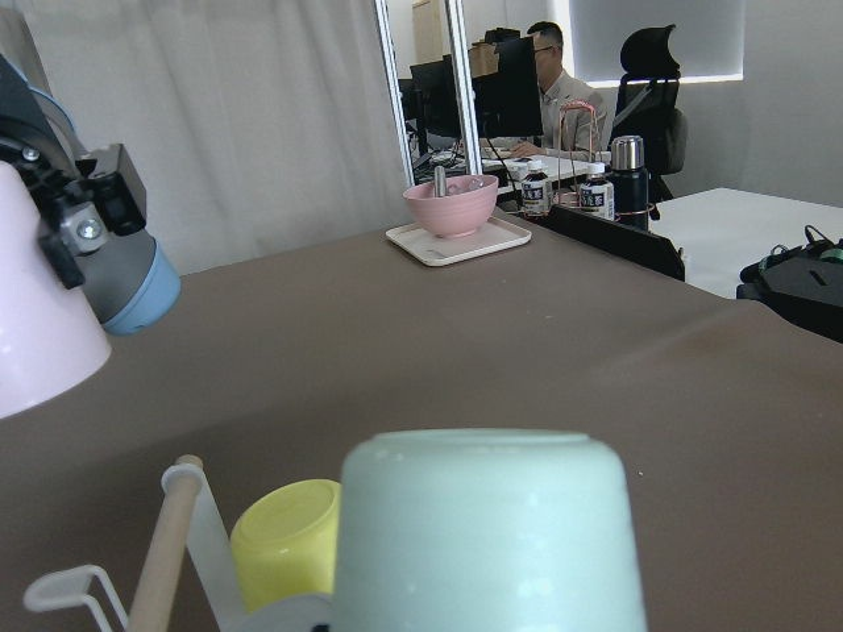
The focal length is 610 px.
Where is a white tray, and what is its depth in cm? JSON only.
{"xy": [495, 236], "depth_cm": 119.4}
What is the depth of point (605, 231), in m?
1.015
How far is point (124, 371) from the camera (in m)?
0.886
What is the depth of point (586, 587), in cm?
9.7
